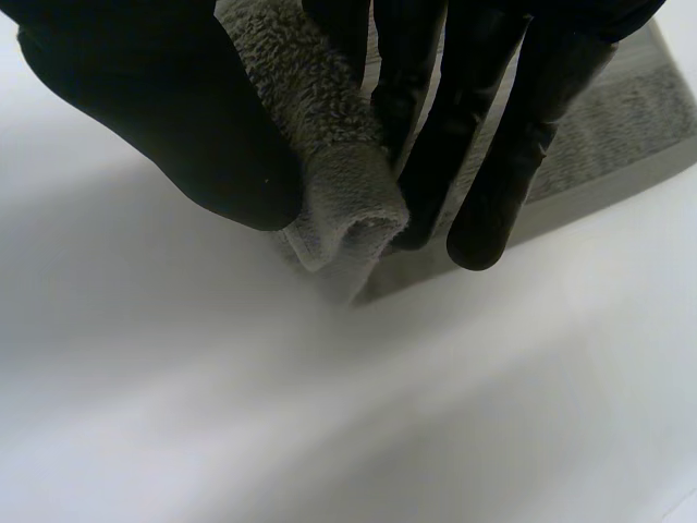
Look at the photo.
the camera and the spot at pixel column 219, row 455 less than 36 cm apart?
yes
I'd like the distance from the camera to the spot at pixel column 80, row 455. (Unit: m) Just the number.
0.226
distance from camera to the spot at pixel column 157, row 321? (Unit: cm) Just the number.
23.8
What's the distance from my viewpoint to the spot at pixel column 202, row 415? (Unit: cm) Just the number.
24.1
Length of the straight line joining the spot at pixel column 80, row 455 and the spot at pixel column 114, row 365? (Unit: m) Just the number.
0.050
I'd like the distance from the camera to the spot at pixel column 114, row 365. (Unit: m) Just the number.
0.231
